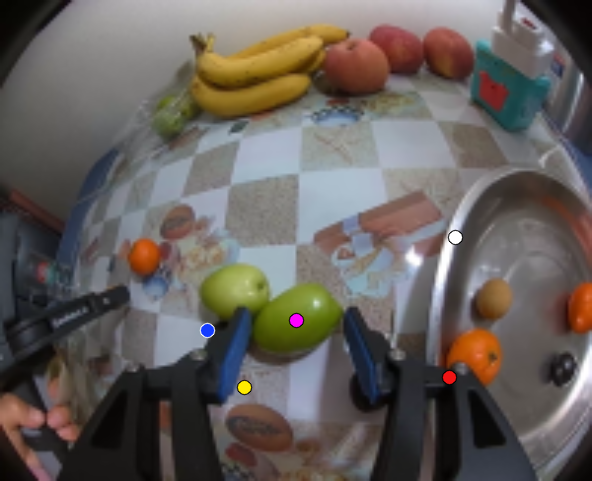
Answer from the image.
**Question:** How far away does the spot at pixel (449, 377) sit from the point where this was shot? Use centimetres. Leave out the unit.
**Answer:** 6.0

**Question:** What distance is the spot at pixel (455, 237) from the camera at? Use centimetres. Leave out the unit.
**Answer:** 10.1

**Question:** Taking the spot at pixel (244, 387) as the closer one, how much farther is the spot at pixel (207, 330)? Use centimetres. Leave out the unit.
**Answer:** 2.3

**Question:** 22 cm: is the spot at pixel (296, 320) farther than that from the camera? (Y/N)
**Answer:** N

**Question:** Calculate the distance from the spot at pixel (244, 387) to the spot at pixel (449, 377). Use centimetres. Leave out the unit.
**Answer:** 13.3

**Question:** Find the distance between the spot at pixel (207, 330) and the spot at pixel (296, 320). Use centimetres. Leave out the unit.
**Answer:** 8.9

